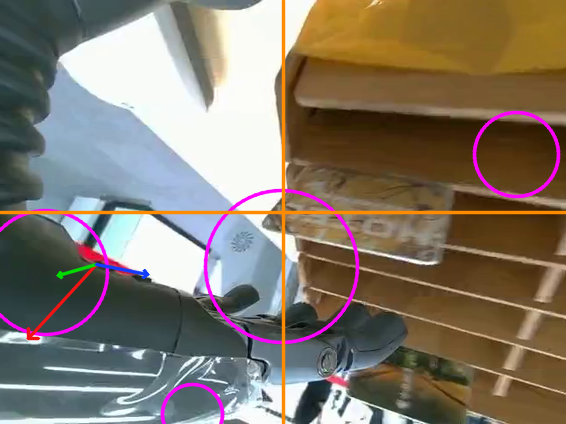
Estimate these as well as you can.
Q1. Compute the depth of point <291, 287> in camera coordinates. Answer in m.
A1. Close to 2.0m.

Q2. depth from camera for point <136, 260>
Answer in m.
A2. It's 3.4m away.

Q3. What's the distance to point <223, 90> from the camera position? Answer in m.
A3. Around 0.3m.

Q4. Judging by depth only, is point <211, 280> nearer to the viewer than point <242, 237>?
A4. No

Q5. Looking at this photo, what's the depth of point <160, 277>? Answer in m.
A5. Estimated at 3.6m.

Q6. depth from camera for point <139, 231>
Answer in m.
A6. 3.3m from the camera.

